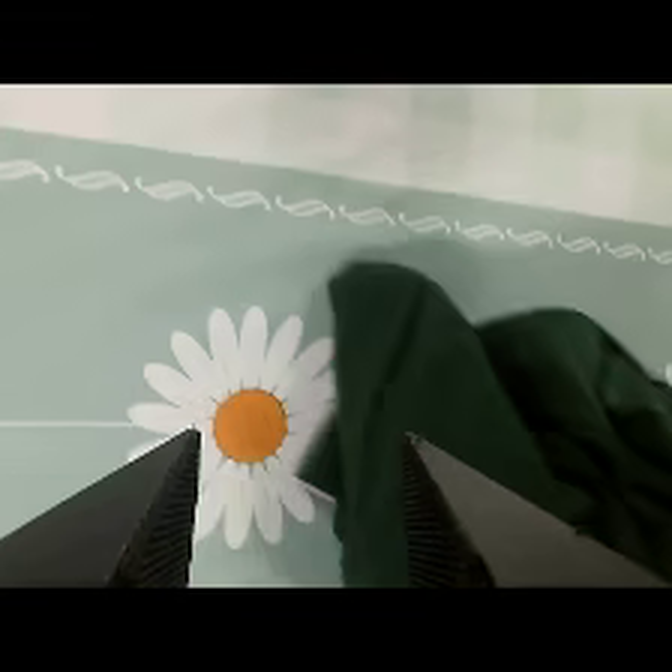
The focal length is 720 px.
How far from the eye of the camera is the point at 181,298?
34.7 cm

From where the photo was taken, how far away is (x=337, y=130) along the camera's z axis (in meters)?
0.37

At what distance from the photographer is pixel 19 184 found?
320 millimetres

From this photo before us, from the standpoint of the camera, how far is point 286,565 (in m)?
0.37

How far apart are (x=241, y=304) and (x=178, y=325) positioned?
0.108 ft

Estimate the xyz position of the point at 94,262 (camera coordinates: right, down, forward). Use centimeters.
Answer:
(-10.1, -3.9, 33.2)

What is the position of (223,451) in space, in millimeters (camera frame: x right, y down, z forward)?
(-44, 51, 356)

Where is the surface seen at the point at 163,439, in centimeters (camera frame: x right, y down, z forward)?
(-7.1, 4.4, 34.4)

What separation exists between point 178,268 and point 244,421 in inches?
3.23

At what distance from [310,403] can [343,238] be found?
3.45 inches

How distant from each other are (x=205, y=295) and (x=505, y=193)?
184mm

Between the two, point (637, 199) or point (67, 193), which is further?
point (637, 199)

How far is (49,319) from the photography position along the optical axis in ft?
1.07

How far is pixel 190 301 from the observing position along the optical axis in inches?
13.72

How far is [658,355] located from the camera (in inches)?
18.00

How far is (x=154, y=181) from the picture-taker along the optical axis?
1.117ft

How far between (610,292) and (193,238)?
0.847 feet

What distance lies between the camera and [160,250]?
34.2cm

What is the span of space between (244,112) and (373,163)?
7.3cm

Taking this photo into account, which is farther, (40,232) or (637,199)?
(637,199)

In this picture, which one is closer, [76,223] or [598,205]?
[76,223]
